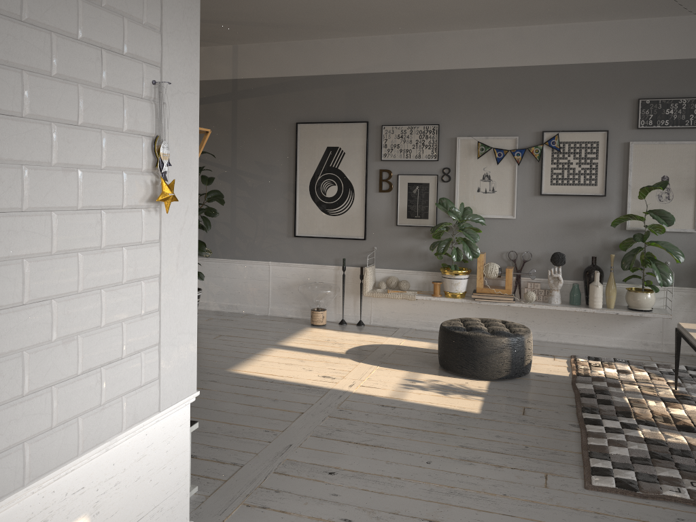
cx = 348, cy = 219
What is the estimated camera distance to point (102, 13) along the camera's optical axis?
1777mm

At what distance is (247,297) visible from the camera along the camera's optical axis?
678 centimetres

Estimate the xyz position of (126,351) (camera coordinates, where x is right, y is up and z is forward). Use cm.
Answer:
(-71, -42, 193)

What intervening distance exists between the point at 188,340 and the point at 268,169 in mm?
4487

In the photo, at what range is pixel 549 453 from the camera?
3.25 metres

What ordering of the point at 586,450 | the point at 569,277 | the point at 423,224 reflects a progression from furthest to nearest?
the point at 423,224, the point at 569,277, the point at 586,450

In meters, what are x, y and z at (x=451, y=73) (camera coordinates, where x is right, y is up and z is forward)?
(1.03, 1.46, 5.97)

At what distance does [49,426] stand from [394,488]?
1.72 meters

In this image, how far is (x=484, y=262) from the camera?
19.0ft

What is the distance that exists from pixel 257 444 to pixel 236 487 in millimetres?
490

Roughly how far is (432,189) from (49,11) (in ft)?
15.6

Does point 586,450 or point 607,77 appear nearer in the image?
point 586,450

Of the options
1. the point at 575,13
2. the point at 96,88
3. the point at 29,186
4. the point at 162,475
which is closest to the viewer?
the point at 29,186

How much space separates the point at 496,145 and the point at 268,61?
2.63 m

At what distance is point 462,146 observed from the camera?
594cm

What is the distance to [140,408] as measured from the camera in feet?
6.58

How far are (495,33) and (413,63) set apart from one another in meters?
0.84

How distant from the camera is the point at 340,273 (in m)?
6.41

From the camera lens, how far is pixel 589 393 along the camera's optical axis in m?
4.18

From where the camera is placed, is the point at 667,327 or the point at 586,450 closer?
the point at 586,450

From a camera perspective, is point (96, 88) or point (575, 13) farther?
point (575, 13)

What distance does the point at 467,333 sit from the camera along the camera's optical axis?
453 centimetres

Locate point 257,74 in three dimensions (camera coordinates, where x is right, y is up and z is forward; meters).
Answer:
(-1.00, 1.61, 6.64)
